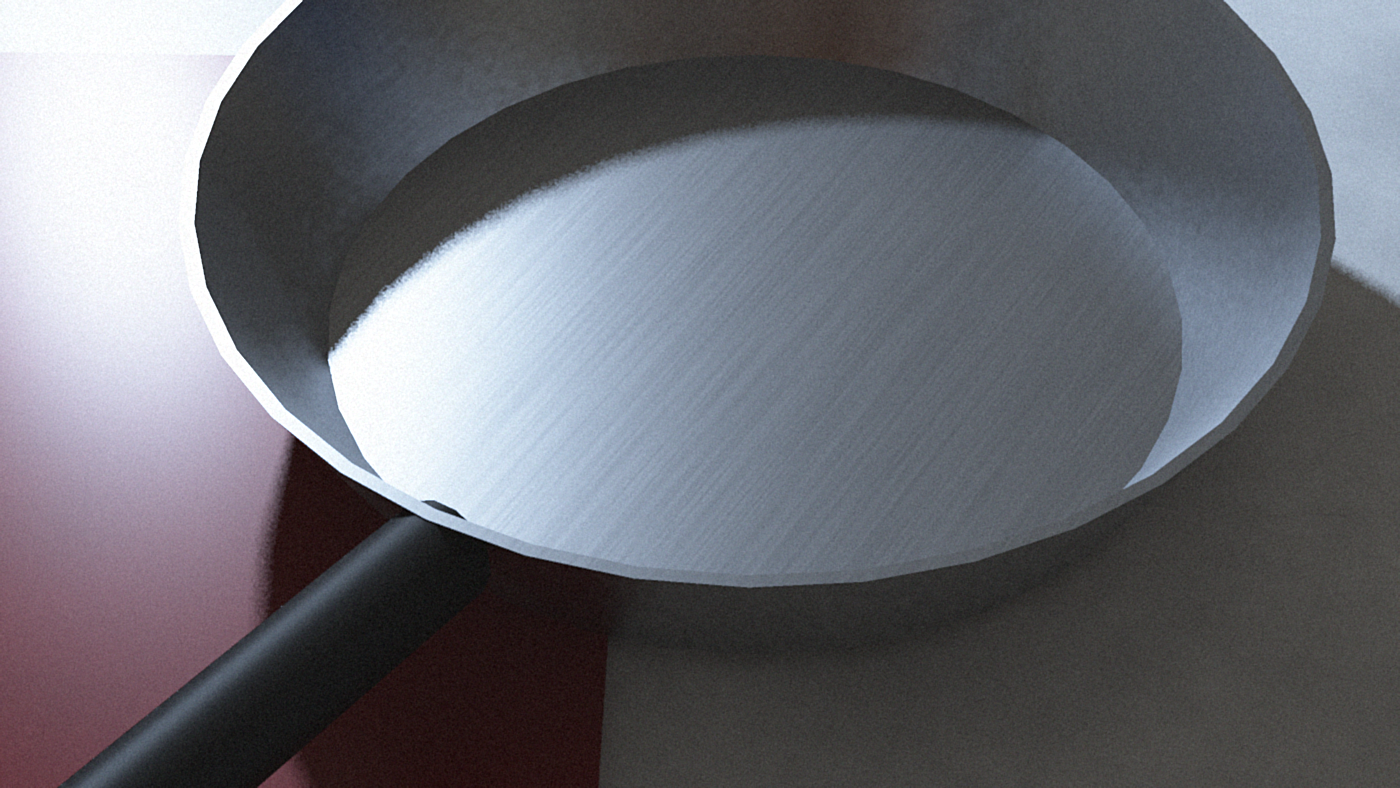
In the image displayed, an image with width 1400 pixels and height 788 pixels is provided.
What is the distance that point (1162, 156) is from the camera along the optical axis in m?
0.69

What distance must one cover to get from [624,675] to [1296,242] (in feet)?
0.54

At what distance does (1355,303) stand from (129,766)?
12.15 inches

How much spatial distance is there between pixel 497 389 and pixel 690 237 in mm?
64

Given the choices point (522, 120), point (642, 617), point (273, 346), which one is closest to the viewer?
point (642, 617)

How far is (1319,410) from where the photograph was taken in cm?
65.9

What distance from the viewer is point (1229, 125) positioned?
0.68 meters

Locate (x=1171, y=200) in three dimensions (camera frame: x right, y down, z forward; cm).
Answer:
(10.5, -4.3, 68.8)

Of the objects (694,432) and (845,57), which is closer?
(694,432)

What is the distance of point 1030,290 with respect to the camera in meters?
0.68

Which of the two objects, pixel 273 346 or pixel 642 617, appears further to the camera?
pixel 273 346

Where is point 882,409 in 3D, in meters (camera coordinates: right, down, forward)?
(0.039, 0.003, 0.651)

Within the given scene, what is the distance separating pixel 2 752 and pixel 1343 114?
0.35 meters

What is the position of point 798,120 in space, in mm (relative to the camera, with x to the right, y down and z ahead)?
(23, -64, 722)

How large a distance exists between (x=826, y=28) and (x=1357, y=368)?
15.5 centimetres

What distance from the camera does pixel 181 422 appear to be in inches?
25.77

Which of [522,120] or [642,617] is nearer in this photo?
[642,617]

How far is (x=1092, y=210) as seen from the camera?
698 mm

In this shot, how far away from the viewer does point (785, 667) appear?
60.7 centimetres

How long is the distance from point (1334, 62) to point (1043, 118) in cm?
8.1

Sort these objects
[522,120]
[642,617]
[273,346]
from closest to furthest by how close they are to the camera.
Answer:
[642,617], [273,346], [522,120]

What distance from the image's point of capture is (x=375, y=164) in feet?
2.30

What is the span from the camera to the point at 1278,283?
63.5cm
